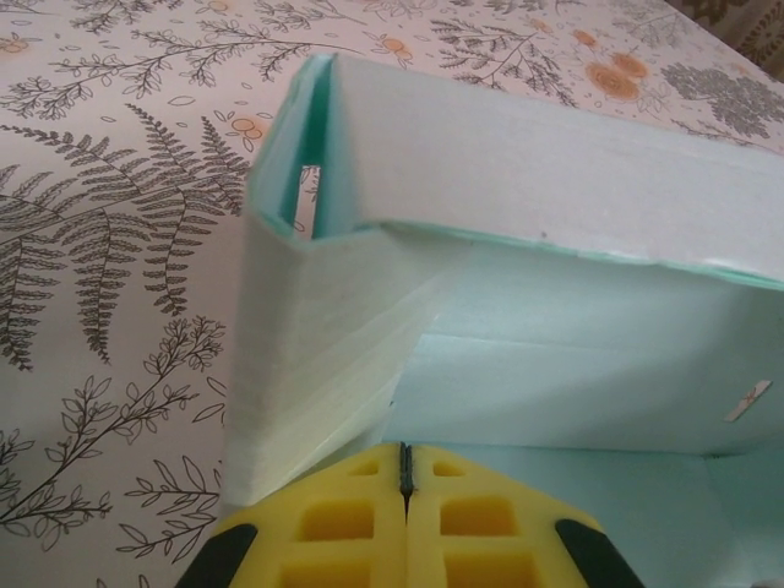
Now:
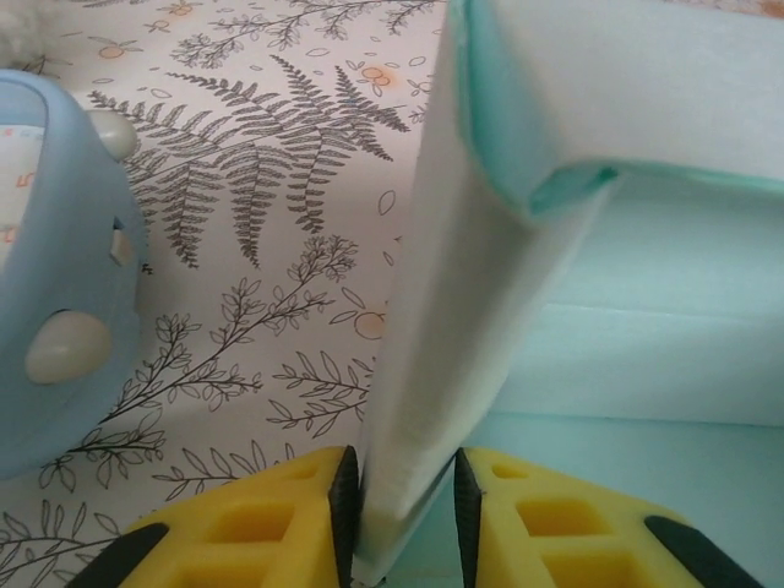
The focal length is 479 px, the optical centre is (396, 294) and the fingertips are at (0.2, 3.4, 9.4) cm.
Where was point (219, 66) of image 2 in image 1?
[62, 117]
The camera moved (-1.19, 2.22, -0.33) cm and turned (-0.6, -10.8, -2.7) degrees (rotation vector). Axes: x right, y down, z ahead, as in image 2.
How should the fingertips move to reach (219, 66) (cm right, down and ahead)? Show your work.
Match in image 1: (62, 117)
Lens distortion: small
Corrected for the turn = (62, 117) rotated by (0.6, 10.8, 2.7) degrees = (188, 117)
Shift in y = 117 - 66 = 51 px
Pixels from centre = 117 - 294 = -177 px
Depth = (focal length * move down - pixels from centre * move ahead) / shift = (479 * 2.22 - (-177) * (-0.33)) / 51 = (1063.38 - 58.41) / 51 = 1004.97 / 51 = 19.7 cm
Right of the camera = (x - centre x) * depth / focal length = (219 - 396) * 19.7 / 479 = -7.3 cm
Down from the camera = (y - centre y) * depth / focal length = (66 - 294) * 19.7 / 479 = -9.4 cm
Offset = (right, down, depth) - fingertips = (-7.3, -9.4, 19.7) - (0.2, 3.4, 9.4) = (-7.5, -12.8, 10.3) cm
Would closing now pinch that exact spot? no
